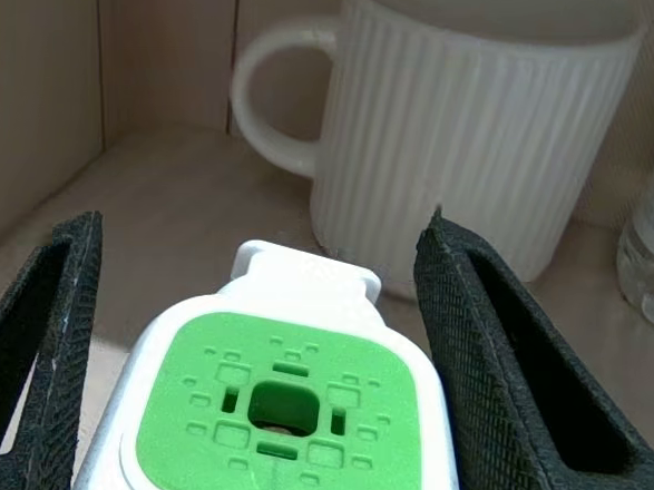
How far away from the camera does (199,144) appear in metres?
0.338

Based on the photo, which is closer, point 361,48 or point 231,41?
point 361,48

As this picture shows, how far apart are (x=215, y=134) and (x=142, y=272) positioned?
116mm

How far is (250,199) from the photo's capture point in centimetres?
30.3

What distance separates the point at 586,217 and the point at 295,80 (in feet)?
0.442

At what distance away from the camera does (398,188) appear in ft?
0.807

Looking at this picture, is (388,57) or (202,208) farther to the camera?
(202,208)

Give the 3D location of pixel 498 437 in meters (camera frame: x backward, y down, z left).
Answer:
(-0.087, 0.022, -0.019)

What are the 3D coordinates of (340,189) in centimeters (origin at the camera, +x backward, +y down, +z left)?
(-26.2, -2.0, -0.3)

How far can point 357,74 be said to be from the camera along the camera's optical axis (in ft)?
0.789

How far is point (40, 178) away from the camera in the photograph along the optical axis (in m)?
0.272

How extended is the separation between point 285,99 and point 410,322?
0.349 feet

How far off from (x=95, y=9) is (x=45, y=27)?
3.7 centimetres

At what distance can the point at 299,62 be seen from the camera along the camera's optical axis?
0.289m

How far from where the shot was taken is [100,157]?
317mm

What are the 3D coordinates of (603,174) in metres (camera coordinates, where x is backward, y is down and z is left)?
(-0.315, -0.028, -0.108)

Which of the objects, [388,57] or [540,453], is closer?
[540,453]

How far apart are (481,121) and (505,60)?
19mm

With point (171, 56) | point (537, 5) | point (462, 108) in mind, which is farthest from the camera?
point (171, 56)

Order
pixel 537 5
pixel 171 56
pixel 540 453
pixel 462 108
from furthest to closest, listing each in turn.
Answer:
pixel 171 56 → pixel 537 5 → pixel 462 108 → pixel 540 453

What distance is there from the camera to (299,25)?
0.258 metres

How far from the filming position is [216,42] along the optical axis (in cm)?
32.5

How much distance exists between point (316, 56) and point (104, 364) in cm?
15.0
